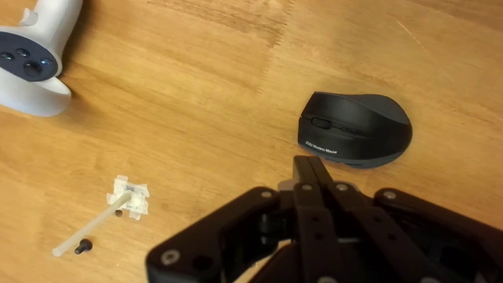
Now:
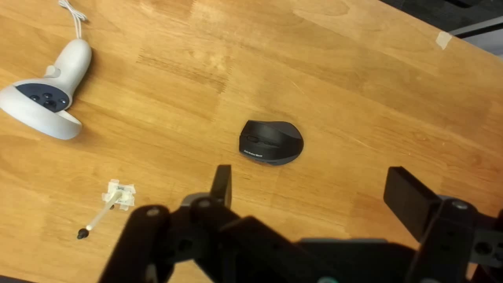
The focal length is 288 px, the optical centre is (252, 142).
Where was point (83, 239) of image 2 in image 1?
[85, 253]
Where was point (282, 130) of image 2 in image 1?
[376, 108]
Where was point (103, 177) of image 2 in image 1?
[107, 172]
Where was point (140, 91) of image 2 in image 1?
[154, 48]
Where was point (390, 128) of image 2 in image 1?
out of view
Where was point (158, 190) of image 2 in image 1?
[180, 195]
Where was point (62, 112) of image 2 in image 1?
[52, 80]
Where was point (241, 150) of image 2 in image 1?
[301, 141]
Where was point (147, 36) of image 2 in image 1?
out of view
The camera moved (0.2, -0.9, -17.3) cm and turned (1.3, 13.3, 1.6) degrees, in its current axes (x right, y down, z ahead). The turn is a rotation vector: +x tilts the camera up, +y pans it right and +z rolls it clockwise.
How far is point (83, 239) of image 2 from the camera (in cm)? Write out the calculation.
Match in image 1: (85, 253)
Lens distortion: small
With the camera's turn undone = (85, 253) rotated by (-1.3, -13.3, -1.6) degrees = (-19, 289)
Shift in x = -19 - 83 = -102 px
Pixels from centre = -19 - 252 = -271 px
Depth = (focal length * move right - pixels from centre * move ahead) / shift = (288 * 0.2 - (-271) * (-17.3)) / (-102) = (57.6 - 4688.3) / (-102) = -4630.7 / (-102) = 45.4 cm
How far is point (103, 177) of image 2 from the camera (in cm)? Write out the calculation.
Match in image 1: (107, 172)
Lens distortion: small
With the camera's turn undone = (107, 172) rotated by (-1.3, -13.3, -1.6) degrees = (11, 190)
Shift in x = 11 - 103 = -92 px
Pixels from centre = 11 - 252 = -241 px
Depth = (focal length * move right - pixels from centre * move ahead) / shift = (288 * 0.2 - (-241) * (-17.3)) / (-92) = (57.6 - 4169.3) / (-92) = -4111.7 / (-92) = 44.7 cm
